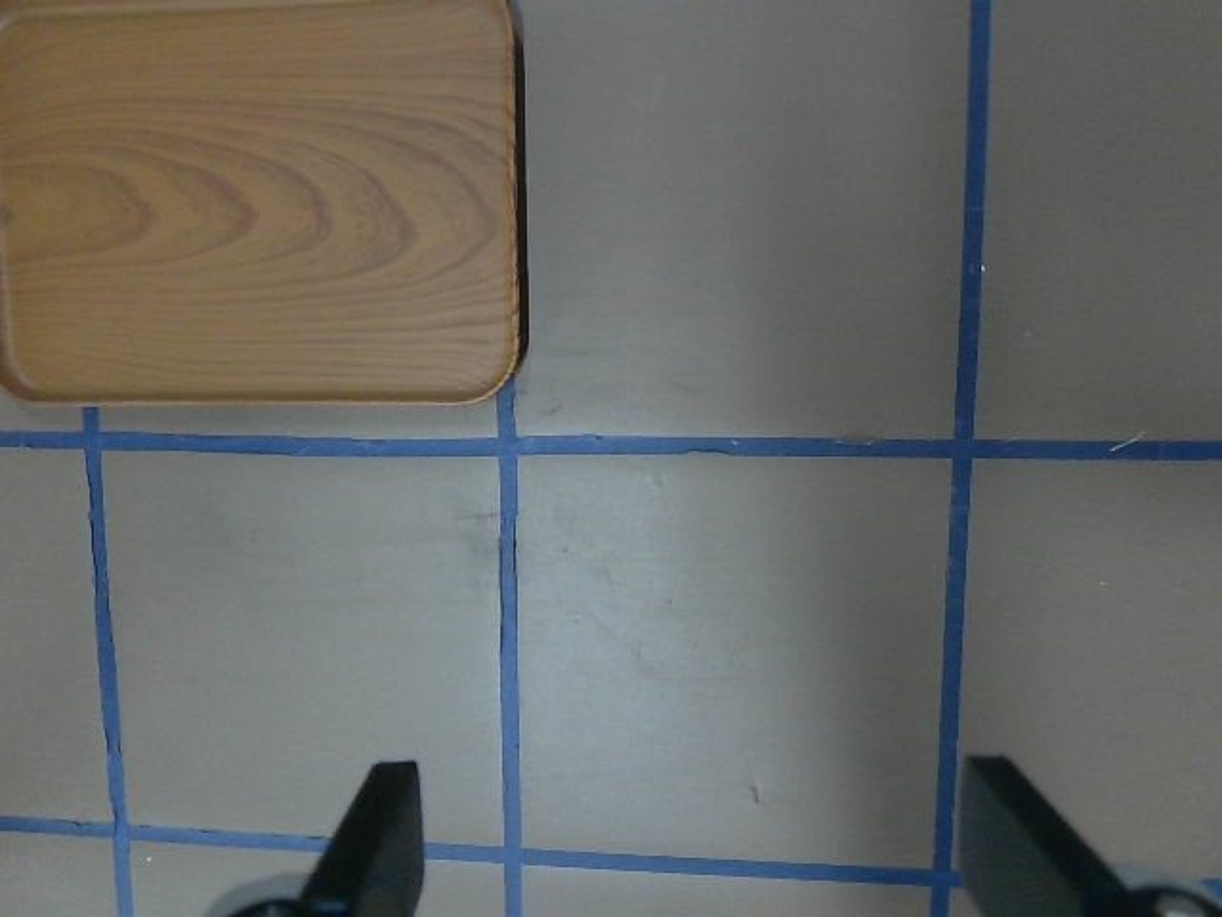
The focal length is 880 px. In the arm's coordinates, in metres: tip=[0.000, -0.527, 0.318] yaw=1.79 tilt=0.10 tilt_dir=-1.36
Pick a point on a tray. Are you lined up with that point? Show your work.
Tray: pixel (260, 195)
Where the gripper would land: (701, 505)
Gap right in the image ~ -0.237 m
Gap up in the image ~ 0.170 m
Image right, in the arm's axes = (cos(yaw), sin(yaw)) = (cos(1.79), sin(1.79)) = (-0.217, 0.976)
Image up, in the arm's axes = (-sin(yaw), cos(yaw)) = (-0.976, -0.217)
Move = gap right * image right + gap up * image up = -0.237 * (-0.217, 0.976) + 0.170 * (-0.976, -0.217) = (-0.114, -0.268) m
New position = tip + move = (0.000, -0.527) + (-0.114, -0.268) = (-0.114, -0.795) m
Distance to move = sqrt((-0.114)**2 + (-0.268)**2) = 0.291 m
Lined up (within 0.02 m)? 0.291 >= 0.02, so no
